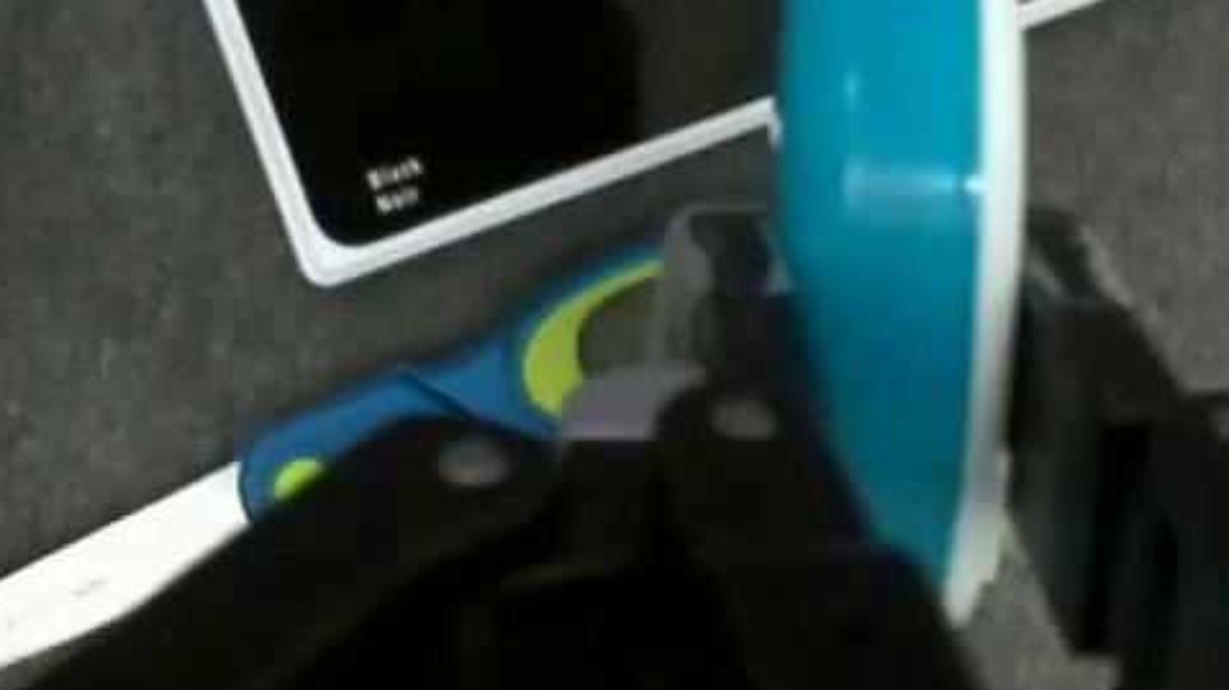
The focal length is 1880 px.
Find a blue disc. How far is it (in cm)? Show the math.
Location: (899, 21)
Edges: (778, 238), (1019, 238)
Size in pixels = 1019 − 778 = 241 px
Actual size ≈ 2.0 cm
Distance from the camera = focal length × actual size ÷ size in pixels = 1880 × 2.0 ÷ 241 = 15.6 cm
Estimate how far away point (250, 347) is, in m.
0.302
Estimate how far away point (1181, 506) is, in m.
0.122
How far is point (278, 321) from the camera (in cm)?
30.3
